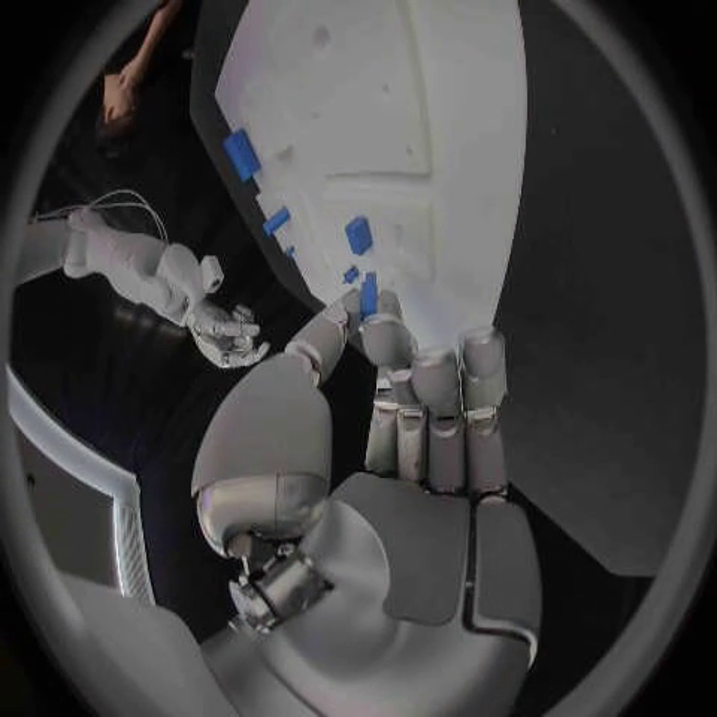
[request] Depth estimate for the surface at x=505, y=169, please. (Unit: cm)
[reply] 6.8 cm from the camera.
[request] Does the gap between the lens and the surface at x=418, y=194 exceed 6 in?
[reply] no
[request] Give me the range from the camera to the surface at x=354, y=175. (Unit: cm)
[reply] Maybe 13.7 cm.
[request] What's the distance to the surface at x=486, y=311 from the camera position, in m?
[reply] 0.132 m, roughly.
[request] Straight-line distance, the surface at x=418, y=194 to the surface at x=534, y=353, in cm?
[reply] That's roughly 12.5 cm.
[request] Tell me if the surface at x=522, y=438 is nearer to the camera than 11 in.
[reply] yes
